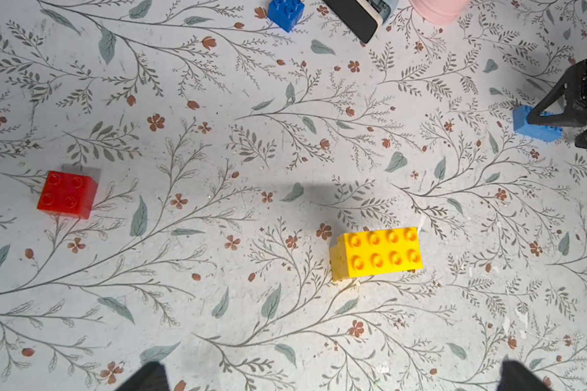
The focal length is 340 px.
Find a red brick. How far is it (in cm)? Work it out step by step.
Location: (69, 195)
Edge pixels: (64, 215), (71, 173)
Size in the image = √((71 − 64)² + (215 − 173)²) = 43 px
Actual size ≈ 3.3 cm
Distance from the camera = focal length × actual size / size in the image = 340 × 3.3 / 43 = 26.1 cm
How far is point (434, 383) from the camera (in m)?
0.35
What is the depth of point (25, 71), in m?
0.32
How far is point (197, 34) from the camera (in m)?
0.38
